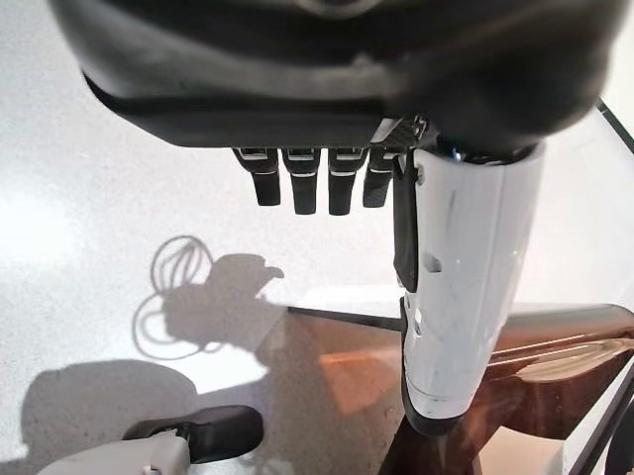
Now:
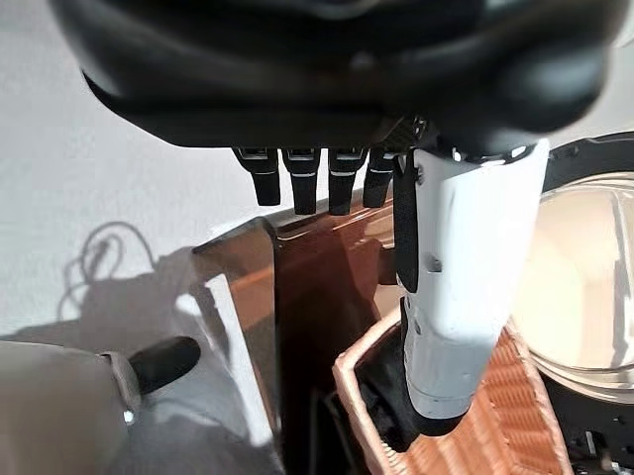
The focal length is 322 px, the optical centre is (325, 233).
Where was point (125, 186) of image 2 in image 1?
[248, 227]
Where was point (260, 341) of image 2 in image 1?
[327, 440]
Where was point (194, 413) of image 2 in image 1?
out of view
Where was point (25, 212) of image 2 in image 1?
[159, 230]
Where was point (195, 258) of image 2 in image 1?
[288, 318]
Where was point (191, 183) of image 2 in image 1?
[307, 238]
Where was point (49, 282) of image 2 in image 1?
[153, 302]
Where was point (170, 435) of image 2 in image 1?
out of view
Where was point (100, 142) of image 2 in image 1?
[241, 181]
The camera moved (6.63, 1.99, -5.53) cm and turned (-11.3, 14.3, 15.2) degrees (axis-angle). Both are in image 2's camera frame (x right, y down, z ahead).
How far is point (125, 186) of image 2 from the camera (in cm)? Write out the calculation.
Match in image 1: (248, 227)
Lens distortion: small
Without the rotation = (248, 227) rotated by (11.3, -14.3, -15.2) degrees = (146, 194)
Shift in x = 146 - 125 = 21 px
Pixels from centre = 146 - 325 = -179 px
Depth = (focal length · move right - pixels from centre · move ahead) / shift = (322 · 6.63 - (-179) · (-5.53)) / 21 = (2134.86 - 989.87) / 21 = 1144.99 / 21 = 54.5 cm
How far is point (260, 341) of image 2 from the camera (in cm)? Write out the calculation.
Match in image 1: (327, 440)
Lens distortion: small
Without the rotation = (327, 440) rotated by (11.3, -14.3, -15.2) degrees = (292, 365)
Shift in x = 292 - 260 = 32 px
Pixels from centre = 292 - 325 = -33 px
Depth = (focal length · move right - pixels from centre · move ahead) / shift = (322 · 6.63 - (-33) · (-5.53)) / 32 = (2134.86 - 182.49) / 32 = 1952.37 / 32 = 61.0 cm
